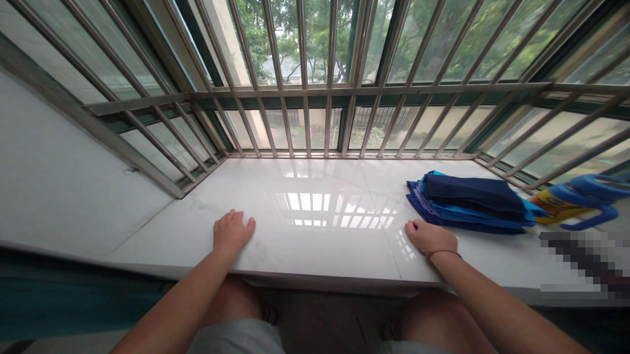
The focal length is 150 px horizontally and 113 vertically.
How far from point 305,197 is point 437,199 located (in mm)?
964

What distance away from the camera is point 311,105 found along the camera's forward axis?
2.308 feet

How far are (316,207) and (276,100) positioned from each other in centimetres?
113.8

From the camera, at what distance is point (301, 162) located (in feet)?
3.076

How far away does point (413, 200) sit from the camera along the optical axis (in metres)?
0.584

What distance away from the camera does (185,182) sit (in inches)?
28.47

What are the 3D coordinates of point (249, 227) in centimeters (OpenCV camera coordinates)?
(-19.9, 23.8, 50.0)

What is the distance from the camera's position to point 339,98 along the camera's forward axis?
26.95 inches

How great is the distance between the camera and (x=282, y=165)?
3.144 ft

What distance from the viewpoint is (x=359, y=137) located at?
4.437 metres

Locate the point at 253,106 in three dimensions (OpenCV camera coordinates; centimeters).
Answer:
(-27.0, -41.2, 72.6)

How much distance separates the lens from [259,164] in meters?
0.952

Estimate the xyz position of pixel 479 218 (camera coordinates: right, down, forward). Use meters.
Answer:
(0.500, 0.181, 0.449)

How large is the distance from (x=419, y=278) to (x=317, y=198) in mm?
954

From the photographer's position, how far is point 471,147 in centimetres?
87.0
